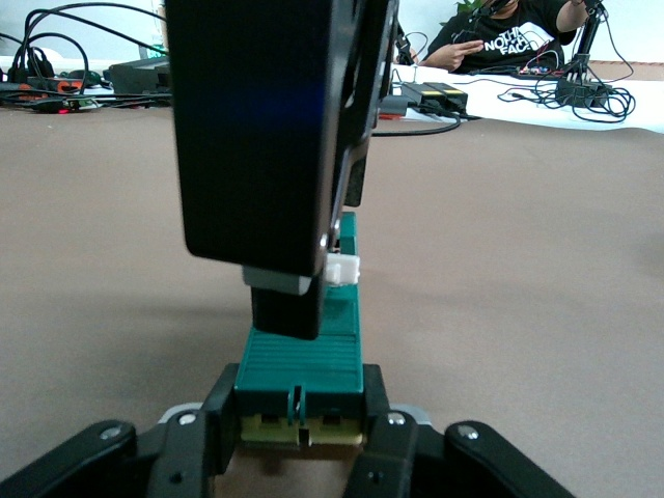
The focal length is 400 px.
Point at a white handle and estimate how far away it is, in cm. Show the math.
Pixel: (341, 271)
Endpoints: (342, 254), (342, 284)
Apparent size = 284 - 254 = 30 px
Physical size ≈ 1.1 cm
Distance from the camera = focal length * physical size / apparent size = 400 * 1.1 / 30 = 14.7 cm
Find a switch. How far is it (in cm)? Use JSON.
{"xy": [302, 357], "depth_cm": 14.2}
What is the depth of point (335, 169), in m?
0.11
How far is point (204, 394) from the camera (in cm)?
16.3
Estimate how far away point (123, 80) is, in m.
0.67
